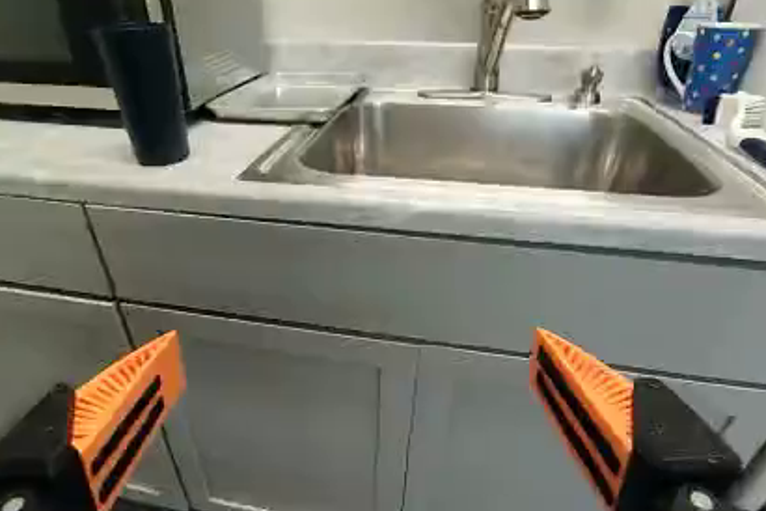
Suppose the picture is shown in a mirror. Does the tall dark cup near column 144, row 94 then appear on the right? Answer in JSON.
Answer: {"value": "yes"}
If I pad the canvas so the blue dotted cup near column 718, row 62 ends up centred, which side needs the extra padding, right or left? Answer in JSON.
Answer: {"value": "right"}
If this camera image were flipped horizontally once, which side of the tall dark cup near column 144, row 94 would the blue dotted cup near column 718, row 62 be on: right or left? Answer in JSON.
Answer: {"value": "left"}
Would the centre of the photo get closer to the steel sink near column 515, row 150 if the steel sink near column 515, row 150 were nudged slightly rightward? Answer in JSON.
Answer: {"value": "no"}
